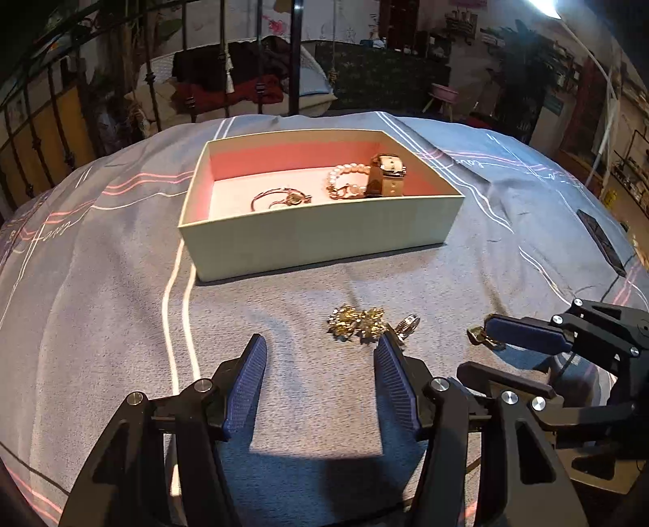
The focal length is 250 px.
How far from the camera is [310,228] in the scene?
147 mm

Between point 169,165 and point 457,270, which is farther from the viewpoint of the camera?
point 169,165

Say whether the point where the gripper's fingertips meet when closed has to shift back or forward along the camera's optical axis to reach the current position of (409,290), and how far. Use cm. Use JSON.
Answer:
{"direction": "forward", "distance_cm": 2.9}

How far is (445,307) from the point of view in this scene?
0.496ft

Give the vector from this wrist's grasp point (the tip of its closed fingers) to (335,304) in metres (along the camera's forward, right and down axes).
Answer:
(0.018, 0.007, -0.016)

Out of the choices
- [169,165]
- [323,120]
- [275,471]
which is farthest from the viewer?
[323,120]

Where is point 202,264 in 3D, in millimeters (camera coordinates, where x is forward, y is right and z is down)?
(143, -76, -5)

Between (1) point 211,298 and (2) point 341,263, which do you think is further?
(2) point 341,263

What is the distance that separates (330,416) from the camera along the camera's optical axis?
0.105m

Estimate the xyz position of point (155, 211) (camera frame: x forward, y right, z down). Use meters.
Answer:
(0.199, -0.165, -0.061)

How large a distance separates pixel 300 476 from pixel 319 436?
0.074 feet

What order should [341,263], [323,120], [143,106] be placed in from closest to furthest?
1. [341,263]
2. [323,120]
3. [143,106]

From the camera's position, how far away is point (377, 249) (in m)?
0.179

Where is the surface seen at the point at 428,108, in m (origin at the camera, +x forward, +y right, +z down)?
(2.274, 1.227, -1.946)

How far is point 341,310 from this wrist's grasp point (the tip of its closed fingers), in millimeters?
21

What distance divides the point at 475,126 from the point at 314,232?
2214mm

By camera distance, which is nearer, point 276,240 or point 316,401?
point 316,401

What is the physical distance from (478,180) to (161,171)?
16.03 inches

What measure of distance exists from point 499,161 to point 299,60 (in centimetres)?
68.3

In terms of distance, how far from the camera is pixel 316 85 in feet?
3.696

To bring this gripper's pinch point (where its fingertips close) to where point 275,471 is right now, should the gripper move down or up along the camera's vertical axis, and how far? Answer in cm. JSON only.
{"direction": "down", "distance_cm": 5.4}

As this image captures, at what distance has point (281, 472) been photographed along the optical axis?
0.084 meters

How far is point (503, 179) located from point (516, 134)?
221.1 centimetres

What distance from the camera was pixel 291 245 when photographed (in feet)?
0.503

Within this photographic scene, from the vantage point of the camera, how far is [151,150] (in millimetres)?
292

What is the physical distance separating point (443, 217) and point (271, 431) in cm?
18.1

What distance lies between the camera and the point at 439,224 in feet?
0.584
